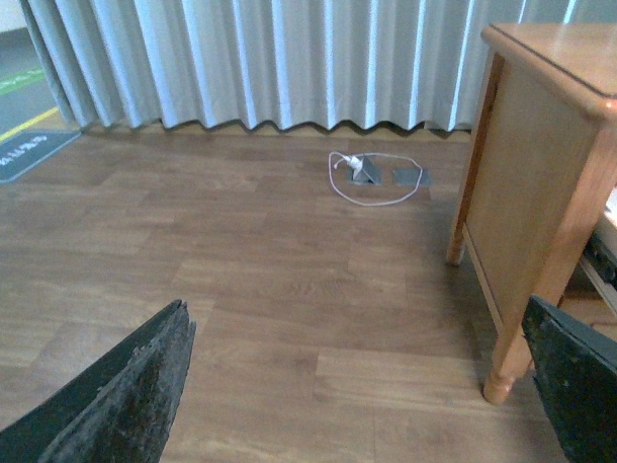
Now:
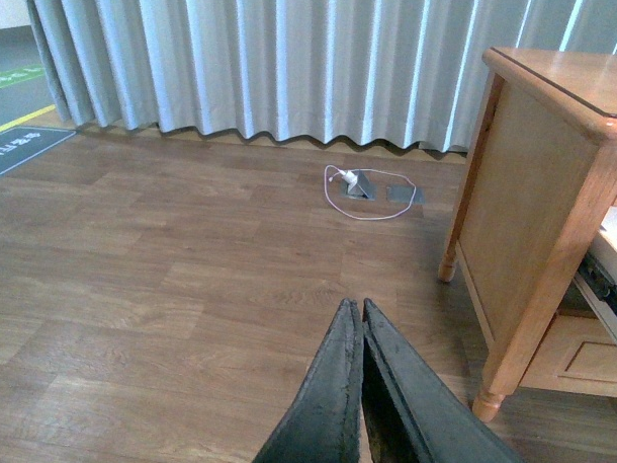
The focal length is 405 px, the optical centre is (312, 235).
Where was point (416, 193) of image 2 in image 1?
[422, 174]
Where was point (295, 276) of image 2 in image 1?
[304, 266]
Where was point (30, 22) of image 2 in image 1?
[27, 24]
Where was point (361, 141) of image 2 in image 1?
[365, 124]
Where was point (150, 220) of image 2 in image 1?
[158, 217]
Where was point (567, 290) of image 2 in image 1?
[573, 272]
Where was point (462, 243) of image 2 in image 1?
[469, 226]
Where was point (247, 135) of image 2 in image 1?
[250, 125]
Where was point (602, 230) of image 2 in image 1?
[606, 212]
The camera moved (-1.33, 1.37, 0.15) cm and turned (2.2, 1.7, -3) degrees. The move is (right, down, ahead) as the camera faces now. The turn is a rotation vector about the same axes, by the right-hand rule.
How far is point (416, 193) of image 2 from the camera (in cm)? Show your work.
Match in image 1: (422, 174)
Lens distortion: small
Corrected for the turn = (422, 174) rotated by (-2.2, -1.7, 3) degrees = (411, 196)
Disparity in x = 411 - 416 = -5 px, too small to triangulate
Depth by eye: about 140.0 cm
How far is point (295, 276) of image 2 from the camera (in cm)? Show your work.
Match in image 1: (304, 266)
Lens distortion: small
Corrected for the turn = (304, 266) rotated by (-2.2, -1.7, 3) degrees = (290, 281)
Disparity in x = 290 - 295 = -5 px, too small to triangulate
Depth by eye: about 99.2 cm
